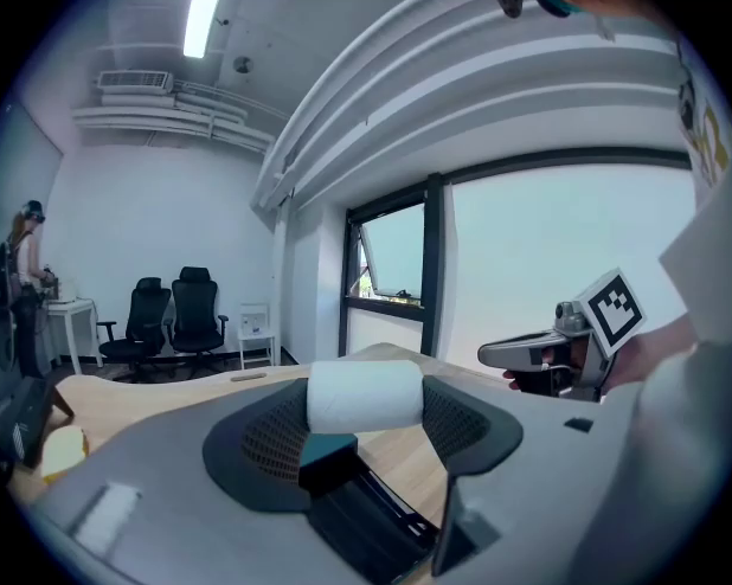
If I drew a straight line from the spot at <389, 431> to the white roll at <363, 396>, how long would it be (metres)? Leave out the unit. 0.360
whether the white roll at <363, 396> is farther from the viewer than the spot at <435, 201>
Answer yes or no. no
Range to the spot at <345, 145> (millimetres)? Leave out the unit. 1104
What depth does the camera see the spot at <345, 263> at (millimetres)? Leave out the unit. 1718
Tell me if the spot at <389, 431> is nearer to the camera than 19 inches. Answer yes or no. yes
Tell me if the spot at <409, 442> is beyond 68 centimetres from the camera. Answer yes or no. no
